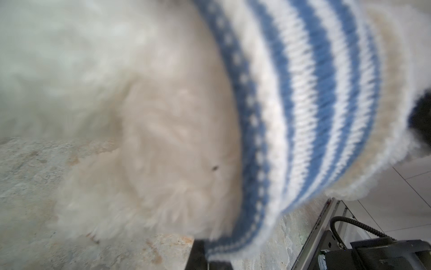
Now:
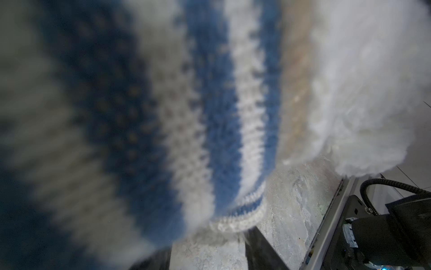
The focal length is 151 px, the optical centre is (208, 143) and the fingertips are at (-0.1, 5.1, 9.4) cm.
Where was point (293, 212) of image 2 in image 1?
[278, 238]
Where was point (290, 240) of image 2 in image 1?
[274, 263]
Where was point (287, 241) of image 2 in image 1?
[272, 264]
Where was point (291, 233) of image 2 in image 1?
[276, 257]
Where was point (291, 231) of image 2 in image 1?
[275, 255]
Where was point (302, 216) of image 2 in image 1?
[285, 244]
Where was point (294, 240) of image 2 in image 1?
[277, 264]
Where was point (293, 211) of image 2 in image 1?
[278, 237]
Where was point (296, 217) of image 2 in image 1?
[280, 243]
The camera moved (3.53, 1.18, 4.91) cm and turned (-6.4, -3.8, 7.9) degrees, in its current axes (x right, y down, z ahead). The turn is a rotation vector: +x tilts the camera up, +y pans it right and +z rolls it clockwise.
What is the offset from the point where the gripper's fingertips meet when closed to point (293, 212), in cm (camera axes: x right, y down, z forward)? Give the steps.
Same point in image 1: (278, 238)
Lens distortion: small
With the camera's turn undone = (278, 238) rotated by (6.4, 3.8, -7.9) degrees = (297, 208)
Parallax in x = 297 - 293 = 4 px, too small to triangulate
Estimated depth ~ 25.6 cm
Right of the camera ~ 14.5 cm
Down from the camera ~ 10.9 cm
Offset = (right, down, depth) - fingertips = (14.5, 10.9, 25.6) - (-0.1, 5.1, 9.4) = (14.6, 5.8, 16.2) cm
Between the fingers? no
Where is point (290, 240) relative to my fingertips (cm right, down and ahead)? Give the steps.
Same point in image 1: (274, 263)
Lens distortion: small
With the camera's turn undone = (274, 263) rotated by (6.4, 3.8, -7.9) degrees = (295, 231)
Parallax in y = 231 - 240 = -9 px, too small to triangulate
Estimated depth ~ 22.7 cm
Right of the camera ~ 12.5 cm
Down from the camera ~ 13.6 cm
Offset = (right, down, depth) - fingertips = (12.5, 13.6, 22.7) - (-0.1, 5.1, 9.4) = (12.6, 8.5, 13.3) cm
Between the fingers? no
